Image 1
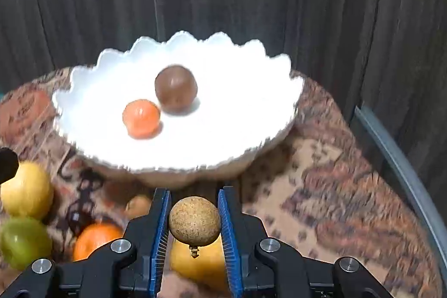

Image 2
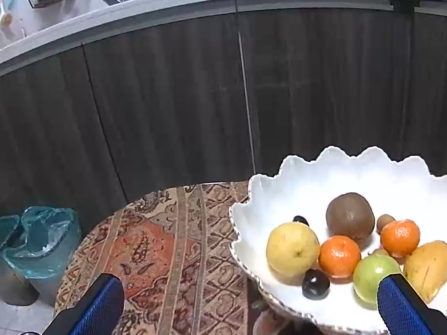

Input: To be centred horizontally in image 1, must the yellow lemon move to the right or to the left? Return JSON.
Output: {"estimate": "right"}
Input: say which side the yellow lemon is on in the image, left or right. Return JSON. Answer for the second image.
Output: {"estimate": "right"}
